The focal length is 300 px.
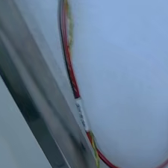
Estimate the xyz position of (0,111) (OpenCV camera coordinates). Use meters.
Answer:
(-0.063, 0.021, 0.224)

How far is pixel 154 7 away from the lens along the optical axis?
0.17m

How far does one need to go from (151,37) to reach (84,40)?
1.60 inches

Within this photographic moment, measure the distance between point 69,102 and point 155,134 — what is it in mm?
61

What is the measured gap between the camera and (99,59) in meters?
0.19

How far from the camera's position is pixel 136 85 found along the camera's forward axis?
18.8 centimetres

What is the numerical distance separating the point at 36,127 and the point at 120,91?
0.191 feet

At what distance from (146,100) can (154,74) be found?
1.8 centimetres

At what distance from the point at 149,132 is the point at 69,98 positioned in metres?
0.06

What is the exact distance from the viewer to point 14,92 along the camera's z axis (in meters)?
0.17

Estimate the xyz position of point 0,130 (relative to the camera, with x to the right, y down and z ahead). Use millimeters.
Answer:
(-65, 37, 230)

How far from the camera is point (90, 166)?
0.21 m

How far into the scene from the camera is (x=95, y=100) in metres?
0.20

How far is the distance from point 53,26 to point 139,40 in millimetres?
54

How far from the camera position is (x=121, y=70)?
18.7 cm

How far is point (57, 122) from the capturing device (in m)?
0.19

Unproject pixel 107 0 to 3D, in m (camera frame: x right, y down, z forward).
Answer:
(0.014, -0.049, 0.175)

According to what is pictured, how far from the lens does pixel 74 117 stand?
0.664 ft
